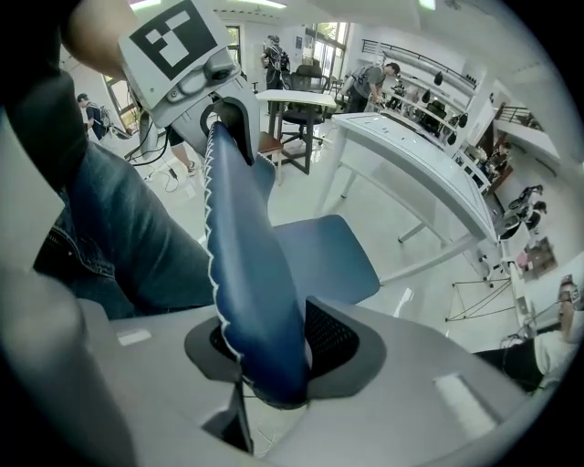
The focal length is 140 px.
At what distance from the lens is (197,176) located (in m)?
1.380

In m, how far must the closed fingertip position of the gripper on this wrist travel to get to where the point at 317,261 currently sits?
0.424

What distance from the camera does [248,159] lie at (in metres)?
0.173

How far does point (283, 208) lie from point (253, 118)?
1038 millimetres

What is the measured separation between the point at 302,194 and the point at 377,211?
2.497 feet

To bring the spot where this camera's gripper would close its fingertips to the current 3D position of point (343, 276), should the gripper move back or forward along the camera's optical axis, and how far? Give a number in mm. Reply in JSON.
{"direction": "forward", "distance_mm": 378}

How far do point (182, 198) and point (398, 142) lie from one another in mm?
1735

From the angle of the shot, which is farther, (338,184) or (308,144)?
(338,184)

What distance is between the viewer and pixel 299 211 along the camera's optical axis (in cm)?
116.9

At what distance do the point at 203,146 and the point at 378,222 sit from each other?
137.8 cm

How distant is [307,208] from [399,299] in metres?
1.040

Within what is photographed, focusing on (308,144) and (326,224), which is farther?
(308,144)

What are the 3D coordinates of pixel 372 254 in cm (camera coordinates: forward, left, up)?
(98.5, -65.5, -20.3)

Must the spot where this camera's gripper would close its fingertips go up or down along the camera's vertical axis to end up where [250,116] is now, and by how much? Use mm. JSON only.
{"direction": "up", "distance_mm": 190}

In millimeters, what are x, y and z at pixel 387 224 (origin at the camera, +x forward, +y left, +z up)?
(1143, -921, 34)

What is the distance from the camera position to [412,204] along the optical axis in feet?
1.636

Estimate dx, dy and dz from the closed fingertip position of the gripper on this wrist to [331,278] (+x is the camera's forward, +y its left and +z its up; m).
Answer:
(0.371, -0.160, -0.132)

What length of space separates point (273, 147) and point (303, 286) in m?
0.988

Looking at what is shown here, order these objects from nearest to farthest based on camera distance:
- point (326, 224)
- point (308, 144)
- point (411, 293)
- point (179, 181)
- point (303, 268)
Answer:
point (303, 268) → point (326, 224) → point (411, 293) → point (308, 144) → point (179, 181)

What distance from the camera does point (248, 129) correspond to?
5.75 inches

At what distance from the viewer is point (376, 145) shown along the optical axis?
0.407 meters

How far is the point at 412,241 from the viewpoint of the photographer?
105.9 cm

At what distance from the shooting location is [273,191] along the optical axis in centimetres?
127.5

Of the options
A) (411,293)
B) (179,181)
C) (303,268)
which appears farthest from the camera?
(179,181)

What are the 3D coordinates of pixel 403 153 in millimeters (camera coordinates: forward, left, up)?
(340, -371, 245)

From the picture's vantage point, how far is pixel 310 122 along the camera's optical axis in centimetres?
104.2

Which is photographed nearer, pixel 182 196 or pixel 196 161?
pixel 182 196
